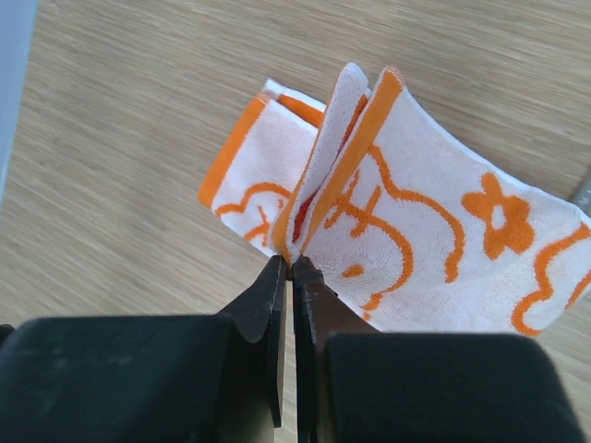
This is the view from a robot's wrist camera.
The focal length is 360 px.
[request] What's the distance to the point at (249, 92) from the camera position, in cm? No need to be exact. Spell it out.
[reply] thirty centimetres
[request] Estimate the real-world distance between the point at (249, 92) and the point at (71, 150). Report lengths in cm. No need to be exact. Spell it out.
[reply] twenty-one centimetres
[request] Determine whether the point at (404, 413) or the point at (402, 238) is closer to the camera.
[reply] the point at (404, 413)
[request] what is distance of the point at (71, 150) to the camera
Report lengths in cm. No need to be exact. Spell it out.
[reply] thirty-seven centimetres
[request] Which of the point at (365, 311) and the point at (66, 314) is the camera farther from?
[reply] the point at (66, 314)
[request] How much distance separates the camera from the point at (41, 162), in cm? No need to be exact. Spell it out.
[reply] thirty-nine centimetres
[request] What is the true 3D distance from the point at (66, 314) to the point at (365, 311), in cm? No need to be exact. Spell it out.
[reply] thirty-four centimetres
